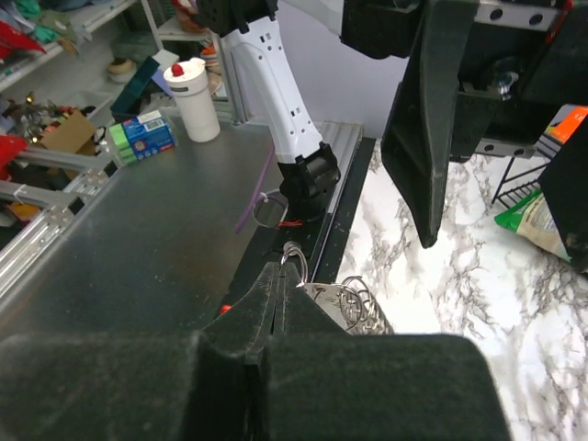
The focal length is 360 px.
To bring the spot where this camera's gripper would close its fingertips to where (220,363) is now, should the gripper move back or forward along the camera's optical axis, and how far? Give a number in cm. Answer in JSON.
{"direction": "back", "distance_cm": 10.7}

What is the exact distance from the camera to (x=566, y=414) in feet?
1.390

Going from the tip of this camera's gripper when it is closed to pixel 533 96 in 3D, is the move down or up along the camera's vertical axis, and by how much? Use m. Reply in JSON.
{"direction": "up", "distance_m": 0.092}

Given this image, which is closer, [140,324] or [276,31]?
[276,31]

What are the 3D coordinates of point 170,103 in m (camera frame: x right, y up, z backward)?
(-0.348, 0.329, -0.992)

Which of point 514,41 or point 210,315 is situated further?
point 210,315

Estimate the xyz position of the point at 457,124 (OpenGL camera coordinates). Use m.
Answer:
(0.101, 0.061, -0.224)

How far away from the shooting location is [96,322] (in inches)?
22.27

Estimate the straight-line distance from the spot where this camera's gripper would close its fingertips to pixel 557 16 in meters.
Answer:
0.187

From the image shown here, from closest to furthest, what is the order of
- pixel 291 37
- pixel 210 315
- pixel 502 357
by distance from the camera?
1. pixel 502 357
2. pixel 210 315
3. pixel 291 37

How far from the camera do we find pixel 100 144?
203.8cm

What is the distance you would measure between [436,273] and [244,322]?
537mm

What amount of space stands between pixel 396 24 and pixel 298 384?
12.21 inches

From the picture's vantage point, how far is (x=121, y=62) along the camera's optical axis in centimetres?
255.8

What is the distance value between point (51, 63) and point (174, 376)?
109.14 inches

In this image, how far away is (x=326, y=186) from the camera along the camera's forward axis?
0.578 m

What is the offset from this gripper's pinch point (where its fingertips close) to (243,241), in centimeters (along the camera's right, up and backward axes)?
(-8.7, -1.4, -49.5)

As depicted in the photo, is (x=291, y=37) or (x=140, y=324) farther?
(x=291, y=37)

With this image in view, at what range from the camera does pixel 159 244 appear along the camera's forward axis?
659 millimetres

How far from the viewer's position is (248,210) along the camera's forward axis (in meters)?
0.687

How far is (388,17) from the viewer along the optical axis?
11.07 inches

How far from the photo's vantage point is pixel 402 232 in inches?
24.60

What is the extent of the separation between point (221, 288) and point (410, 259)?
0.309m

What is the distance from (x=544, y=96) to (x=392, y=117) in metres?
0.085

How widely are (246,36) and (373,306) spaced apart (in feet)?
1.348

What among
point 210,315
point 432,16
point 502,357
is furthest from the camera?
point 210,315

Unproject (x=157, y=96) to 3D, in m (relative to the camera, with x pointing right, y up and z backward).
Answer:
(-0.854, 0.778, -2.205)
